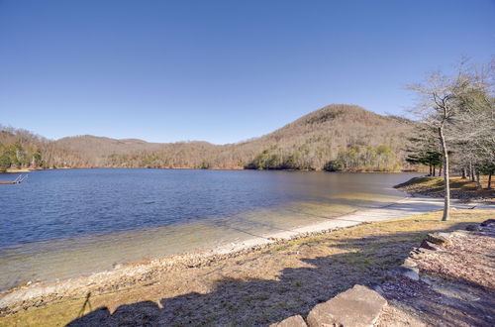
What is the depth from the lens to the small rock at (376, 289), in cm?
440.2
